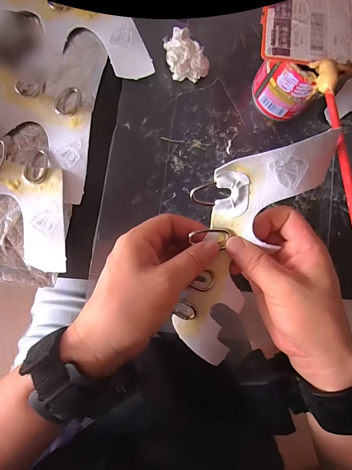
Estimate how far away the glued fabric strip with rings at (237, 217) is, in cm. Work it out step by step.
Opposite edges: (280, 147), (213, 365)
Real size: about 17.6 cm
Size in pixels = sqrt((280 - 213)^2 + (365 - 147)^2) = 228 px
Focal length: about 300 px
Distance = focal length * real size / size in pixels = 300 * 17.6 / 228 = 23.2 cm
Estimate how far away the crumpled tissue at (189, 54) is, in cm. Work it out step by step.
Opposite edges: (179, 27), (179, 81)
Real size: about 5.4 cm
Size in pixels = 81 - 27 = 54 px
Distance = focal length * real size / size in pixels = 300 * 5.4 / 54 = 30.0 cm
